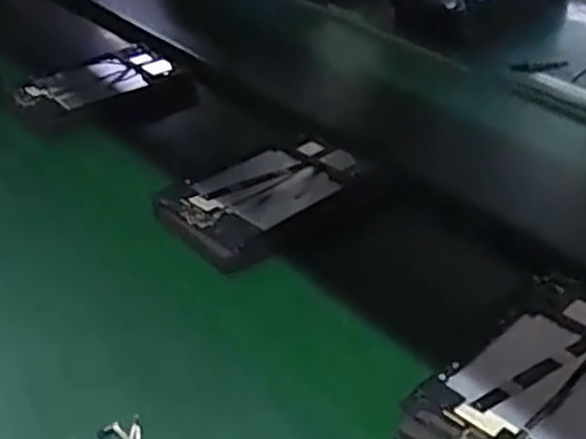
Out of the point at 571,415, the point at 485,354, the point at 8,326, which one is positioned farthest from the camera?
the point at 8,326

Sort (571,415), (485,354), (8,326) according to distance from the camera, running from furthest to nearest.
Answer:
(8,326) > (485,354) > (571,415)

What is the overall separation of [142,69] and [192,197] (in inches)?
14.69

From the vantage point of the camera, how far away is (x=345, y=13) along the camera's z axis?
61.54 inches

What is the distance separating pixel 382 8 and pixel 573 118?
0.449m

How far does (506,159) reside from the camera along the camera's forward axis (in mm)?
1208

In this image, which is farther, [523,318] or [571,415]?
[523,318]

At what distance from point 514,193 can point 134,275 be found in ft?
2.159

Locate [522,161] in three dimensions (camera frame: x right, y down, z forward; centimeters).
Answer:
(36.0, -9.0, 120.0)

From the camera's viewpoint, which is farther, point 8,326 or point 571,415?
point 8,326

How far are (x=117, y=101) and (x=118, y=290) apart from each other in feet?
1.370

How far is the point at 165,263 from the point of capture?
813 mm

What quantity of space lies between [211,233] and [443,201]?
0.803ft

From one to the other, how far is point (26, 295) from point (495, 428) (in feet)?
1.665

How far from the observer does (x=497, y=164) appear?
3.982ft

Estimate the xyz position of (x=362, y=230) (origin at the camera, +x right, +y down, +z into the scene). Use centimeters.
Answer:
(7.5, 1.3, 81.2)

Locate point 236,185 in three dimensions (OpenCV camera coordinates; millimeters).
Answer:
(-65, -39, 894)

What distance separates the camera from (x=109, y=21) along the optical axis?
4.691 feet

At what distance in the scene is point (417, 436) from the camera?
582mm

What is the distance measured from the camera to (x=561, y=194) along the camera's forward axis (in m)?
1.175

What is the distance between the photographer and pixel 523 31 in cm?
135.0

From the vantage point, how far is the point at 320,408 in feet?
2.117

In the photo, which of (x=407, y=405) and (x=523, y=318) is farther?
(x=523, y=318)
